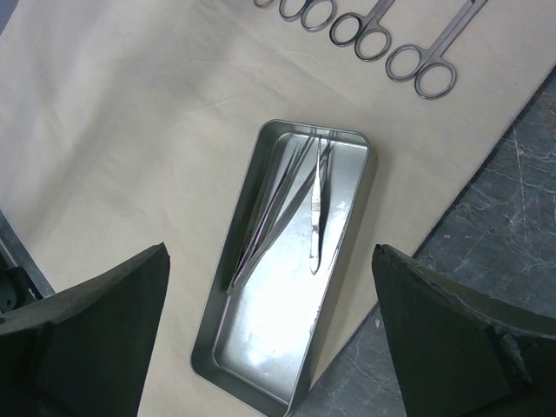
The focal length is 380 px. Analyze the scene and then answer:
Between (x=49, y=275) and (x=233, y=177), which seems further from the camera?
(x=49, y=275)

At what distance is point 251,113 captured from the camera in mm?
323

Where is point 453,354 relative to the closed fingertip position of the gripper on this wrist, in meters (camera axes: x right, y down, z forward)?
(0.042, 0.015, -0.066)

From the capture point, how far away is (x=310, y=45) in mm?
310

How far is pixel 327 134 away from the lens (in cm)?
28.8

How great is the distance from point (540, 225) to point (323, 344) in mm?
158

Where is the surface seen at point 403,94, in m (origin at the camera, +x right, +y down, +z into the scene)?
(0.090, -0.082, 0.271)

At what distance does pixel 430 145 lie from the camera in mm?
258

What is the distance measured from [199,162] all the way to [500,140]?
23.5 cm

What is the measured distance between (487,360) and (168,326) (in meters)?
0.300

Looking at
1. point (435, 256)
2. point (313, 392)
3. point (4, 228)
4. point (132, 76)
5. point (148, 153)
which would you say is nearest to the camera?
point (435, 256)

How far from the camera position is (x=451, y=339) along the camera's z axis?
84mm

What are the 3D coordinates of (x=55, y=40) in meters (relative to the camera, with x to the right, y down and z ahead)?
(-0.278, -0.210, 0.463)

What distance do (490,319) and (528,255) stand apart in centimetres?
18.5

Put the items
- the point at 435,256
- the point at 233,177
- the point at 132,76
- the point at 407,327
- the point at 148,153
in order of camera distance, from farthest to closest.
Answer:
the point at 132,76, the point at 148,153, the point at 233,177, the point at 435,256, the point at 407,327

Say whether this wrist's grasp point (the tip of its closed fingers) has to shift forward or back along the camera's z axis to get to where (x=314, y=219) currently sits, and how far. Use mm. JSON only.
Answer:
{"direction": "forward", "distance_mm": 133}

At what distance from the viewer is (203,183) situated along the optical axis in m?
0.334

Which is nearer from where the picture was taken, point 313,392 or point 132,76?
point 313,392

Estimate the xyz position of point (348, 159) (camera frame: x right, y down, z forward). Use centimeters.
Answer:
(5.3, -3.7, 28.1)

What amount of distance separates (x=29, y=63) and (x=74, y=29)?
0.285ft

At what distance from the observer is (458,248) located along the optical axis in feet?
0.800

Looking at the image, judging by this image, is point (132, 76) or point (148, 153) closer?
point (148, 153)

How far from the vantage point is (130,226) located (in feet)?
1.190

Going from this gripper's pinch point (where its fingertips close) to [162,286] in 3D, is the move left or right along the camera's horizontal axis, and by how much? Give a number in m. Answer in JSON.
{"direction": "left", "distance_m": 0.040}

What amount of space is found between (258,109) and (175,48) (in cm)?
12.5

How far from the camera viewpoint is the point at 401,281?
11.7 centimetres

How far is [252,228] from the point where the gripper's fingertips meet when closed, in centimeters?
15.7
